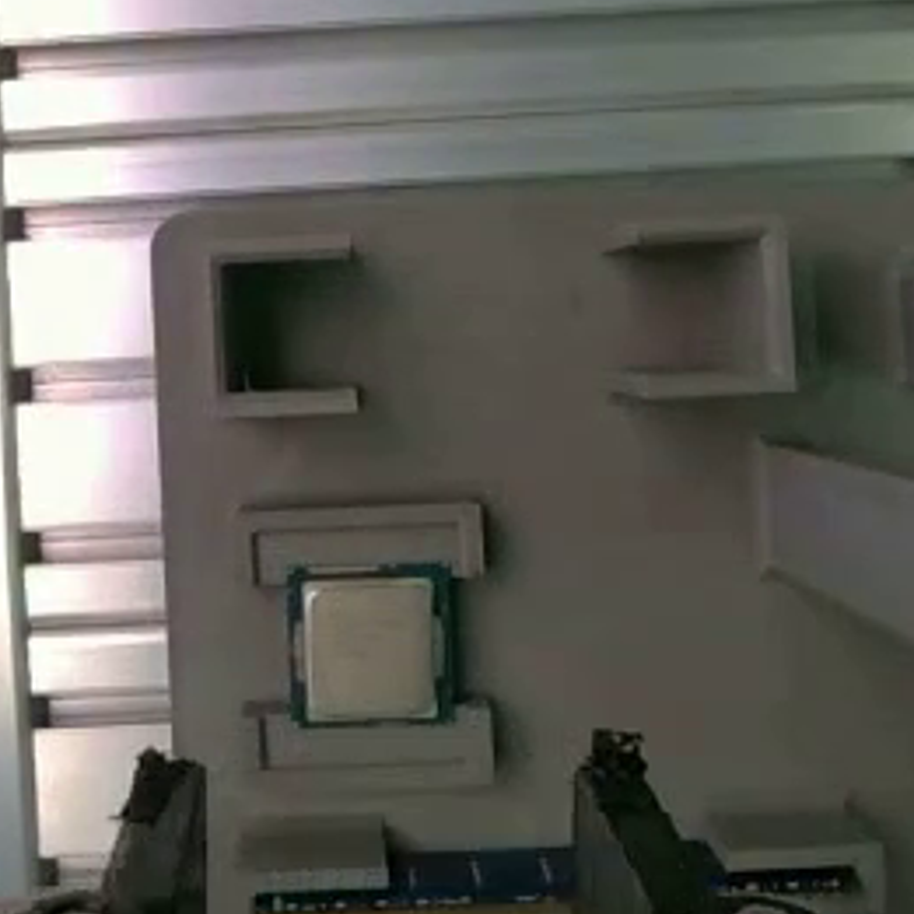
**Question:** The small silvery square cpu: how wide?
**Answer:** 1.4 inches

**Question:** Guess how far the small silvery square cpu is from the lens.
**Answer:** 12.6 inches

